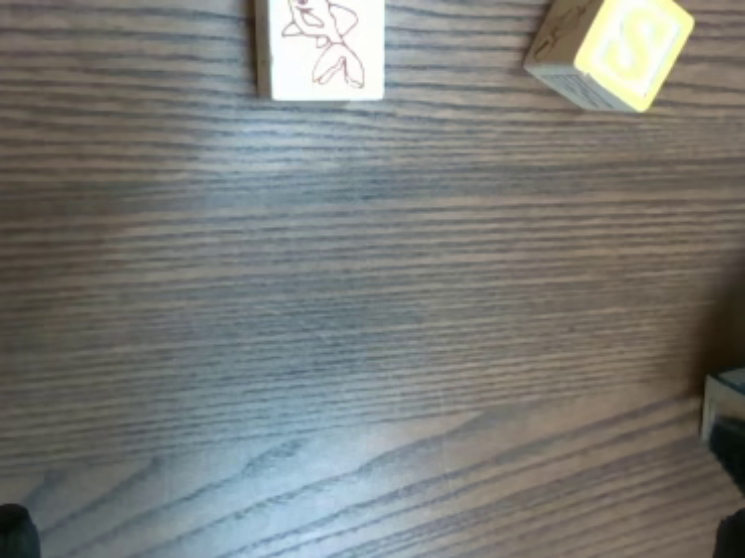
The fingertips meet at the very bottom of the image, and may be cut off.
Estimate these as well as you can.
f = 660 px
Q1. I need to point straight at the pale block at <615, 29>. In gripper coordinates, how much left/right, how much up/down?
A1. right: 6.9 cm / up: 6.3 cm

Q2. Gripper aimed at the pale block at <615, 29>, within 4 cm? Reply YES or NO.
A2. NO

